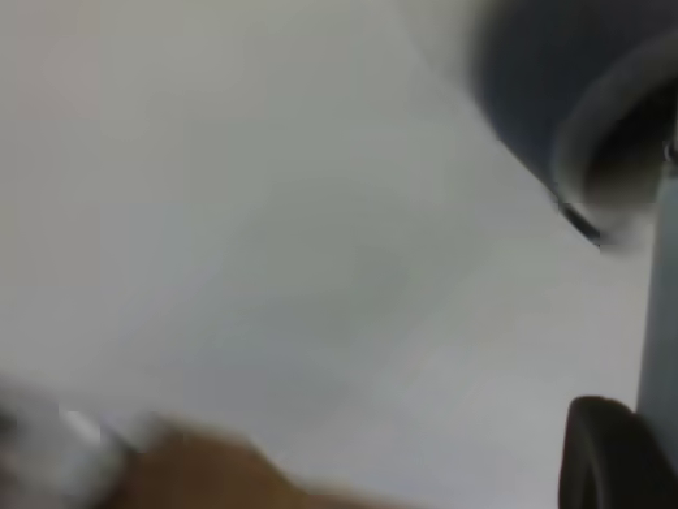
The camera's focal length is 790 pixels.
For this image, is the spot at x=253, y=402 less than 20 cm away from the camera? Nope.
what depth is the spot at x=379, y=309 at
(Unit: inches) 17.2 in.
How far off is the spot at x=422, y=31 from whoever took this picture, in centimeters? 32.7 cm.
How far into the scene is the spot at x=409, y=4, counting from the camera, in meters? 0.317 m.
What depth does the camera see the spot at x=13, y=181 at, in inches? 12.8 in.
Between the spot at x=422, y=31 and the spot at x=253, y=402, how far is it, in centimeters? 24.0 cm.
